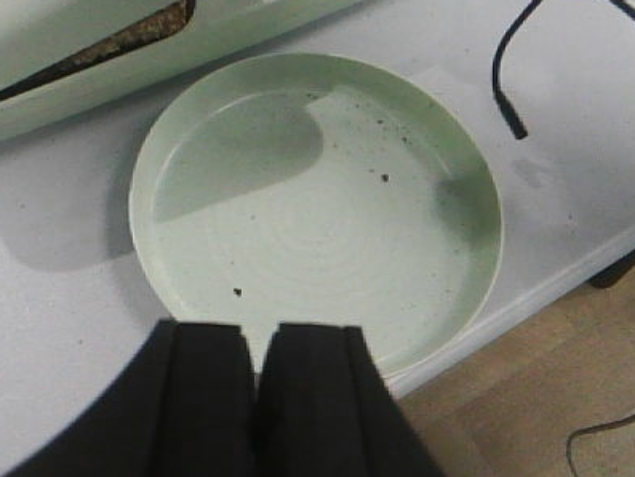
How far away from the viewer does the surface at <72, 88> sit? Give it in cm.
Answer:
About 35.7 cm from the camera.
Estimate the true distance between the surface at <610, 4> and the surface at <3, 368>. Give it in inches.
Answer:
Around 16.2 in.
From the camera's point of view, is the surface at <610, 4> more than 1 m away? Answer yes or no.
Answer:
no
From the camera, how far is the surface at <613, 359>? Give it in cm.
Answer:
About 120.3 cm.
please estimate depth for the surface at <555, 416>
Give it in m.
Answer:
Roughly 1.152 m from the viewpoint.
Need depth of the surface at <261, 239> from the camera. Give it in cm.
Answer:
Its depth is about 39.2 cm.
